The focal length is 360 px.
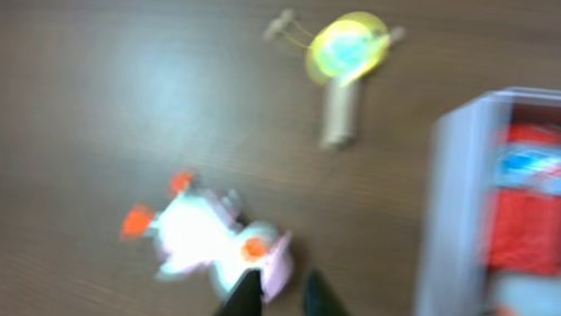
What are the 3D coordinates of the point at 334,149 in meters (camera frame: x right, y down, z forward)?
(0.045, -0.007, 0.299)

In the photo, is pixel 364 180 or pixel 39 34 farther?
pixel 39 34

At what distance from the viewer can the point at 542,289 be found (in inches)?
9.00

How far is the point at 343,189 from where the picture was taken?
296mm

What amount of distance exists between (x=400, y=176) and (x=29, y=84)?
0.36 m

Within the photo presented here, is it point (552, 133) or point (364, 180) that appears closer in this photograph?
point (552, 133)

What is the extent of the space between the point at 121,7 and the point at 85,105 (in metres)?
0.10

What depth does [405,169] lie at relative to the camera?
0.951 feet

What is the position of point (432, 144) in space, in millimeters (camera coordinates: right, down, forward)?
(124, -11, 288)

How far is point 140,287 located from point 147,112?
0.16 metres

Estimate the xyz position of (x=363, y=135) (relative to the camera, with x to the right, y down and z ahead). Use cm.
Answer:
(6.9, -1.8, 29.7)

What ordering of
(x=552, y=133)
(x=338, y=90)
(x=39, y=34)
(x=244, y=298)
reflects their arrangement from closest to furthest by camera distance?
1. (x=244, y=298)
2. (x=552, y=133)
3. (x=338, y=90)
4. (x=39, y=34)

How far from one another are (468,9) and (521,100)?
12.4cm

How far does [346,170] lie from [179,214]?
5.47 inches

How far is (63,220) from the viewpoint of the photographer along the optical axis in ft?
1.09

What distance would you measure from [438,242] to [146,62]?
294 millimetres

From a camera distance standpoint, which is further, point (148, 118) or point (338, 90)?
point (148, 118)

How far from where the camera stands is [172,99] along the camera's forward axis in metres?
0.32

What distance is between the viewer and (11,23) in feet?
1.17

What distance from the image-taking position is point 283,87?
0.31m

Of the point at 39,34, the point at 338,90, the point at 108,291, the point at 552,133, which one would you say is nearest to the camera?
the point at 552,133

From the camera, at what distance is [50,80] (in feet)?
1.13

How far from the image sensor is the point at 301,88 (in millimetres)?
307
